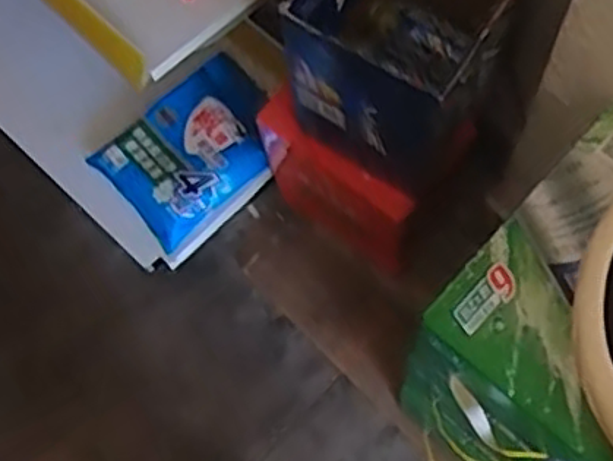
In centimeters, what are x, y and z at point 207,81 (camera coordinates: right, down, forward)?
(-14.9, -22.4, 127.1)

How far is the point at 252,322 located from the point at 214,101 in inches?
13.25

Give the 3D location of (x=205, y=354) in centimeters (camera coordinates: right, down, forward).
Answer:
(-15.1, 18.6, 125.7)

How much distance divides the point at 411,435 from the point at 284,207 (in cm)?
40.0

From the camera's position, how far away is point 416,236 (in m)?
1.205

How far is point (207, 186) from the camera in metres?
1.230

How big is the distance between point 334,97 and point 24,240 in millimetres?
646

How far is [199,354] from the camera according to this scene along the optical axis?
1.258 metres

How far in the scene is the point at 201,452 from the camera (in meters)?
1.233

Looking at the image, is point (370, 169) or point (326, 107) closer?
point (326, 107)

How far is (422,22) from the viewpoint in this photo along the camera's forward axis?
0.995 metres

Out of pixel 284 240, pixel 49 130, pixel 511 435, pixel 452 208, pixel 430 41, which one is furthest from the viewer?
pixel 49 130

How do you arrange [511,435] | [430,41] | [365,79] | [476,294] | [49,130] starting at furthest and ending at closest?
[49,130] → [430,41] → [365,79] → [511,435] → [476,294]

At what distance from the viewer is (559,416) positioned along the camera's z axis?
0.673 m

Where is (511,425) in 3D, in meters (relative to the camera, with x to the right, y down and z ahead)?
(0.186, 0.176, 0.754)

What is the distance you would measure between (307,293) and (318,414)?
0.179m

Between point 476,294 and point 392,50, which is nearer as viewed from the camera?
point 476,294

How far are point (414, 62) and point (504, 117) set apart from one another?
0.565 ft

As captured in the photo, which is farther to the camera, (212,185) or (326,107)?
(212,185)

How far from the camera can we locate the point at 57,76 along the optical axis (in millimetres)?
1759

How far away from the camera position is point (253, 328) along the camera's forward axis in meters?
1.262

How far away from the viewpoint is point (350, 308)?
48.86 inches

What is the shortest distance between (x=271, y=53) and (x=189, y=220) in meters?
0.300
